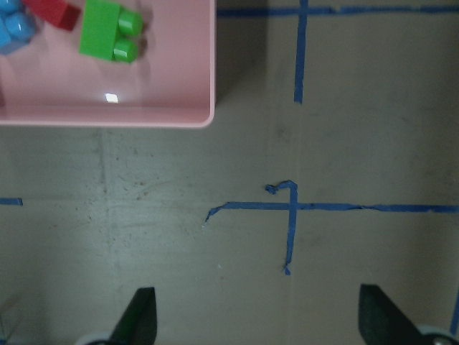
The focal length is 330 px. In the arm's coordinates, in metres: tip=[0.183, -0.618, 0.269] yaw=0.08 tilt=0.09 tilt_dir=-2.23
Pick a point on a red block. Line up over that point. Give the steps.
Red block: pixel (59, 14)
Where the gripper would land: (254, 182)
Offset right in the picture ≈ -0.213 m
Offset up in the picture ≈ 0.203 m
Picture right, in the arm's axes = (cos(yaw), sin(yaw)) = (cos(0.08), sin(0.08)) = (0.997, 0.080)
Picture up, in the arm's axes = (-sin(yaw), cos(yaw)) = (-0.080, 0.997)
Move = offset right × picture right + offset up × picture up = -0.213 × (0.997, 0.080) + 0.203 × (-0.080, 0.997) = (-0.229, 0.185) m
Target = tip + move = (0.183, -0.618) + (-0.229, 0.185) = (-0.046, -0.433) m
Distance to move = √((-0.229)² + 0.185²) = 0.294 m
Lined up before the move (within 0.02 m)? 0.294 ≥ 0.02, so no
